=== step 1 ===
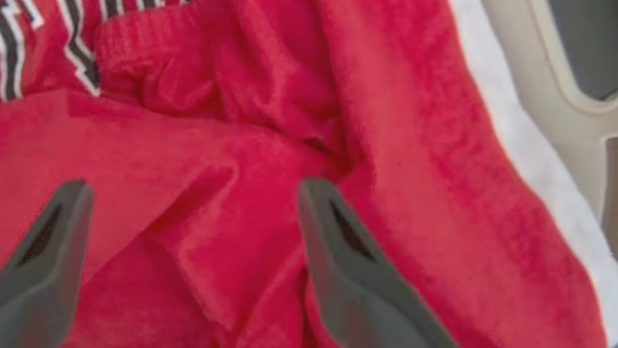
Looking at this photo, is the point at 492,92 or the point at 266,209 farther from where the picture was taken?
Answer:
the point at 492,92
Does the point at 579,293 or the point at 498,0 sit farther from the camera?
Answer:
the point at 498,0
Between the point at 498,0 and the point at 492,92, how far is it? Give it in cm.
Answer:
approximately 3.8cm
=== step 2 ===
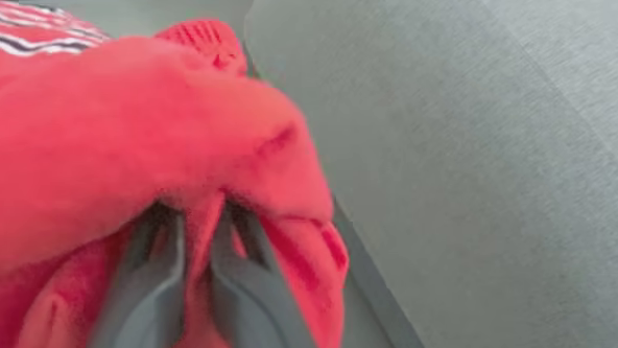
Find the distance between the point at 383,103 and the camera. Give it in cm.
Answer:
approximately 48.6cm
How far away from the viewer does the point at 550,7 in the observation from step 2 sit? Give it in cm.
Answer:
approximately 44.7cm
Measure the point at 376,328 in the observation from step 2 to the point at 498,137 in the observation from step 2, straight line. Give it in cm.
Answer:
approximately 29.9cm
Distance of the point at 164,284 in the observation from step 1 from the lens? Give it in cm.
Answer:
approximately 16.4cm
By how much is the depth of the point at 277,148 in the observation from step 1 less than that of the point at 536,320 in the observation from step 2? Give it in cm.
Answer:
27.2cm
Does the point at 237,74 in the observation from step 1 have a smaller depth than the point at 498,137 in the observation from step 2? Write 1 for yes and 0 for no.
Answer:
1
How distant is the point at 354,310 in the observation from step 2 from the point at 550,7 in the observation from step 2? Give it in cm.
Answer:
approximately 36.9cm
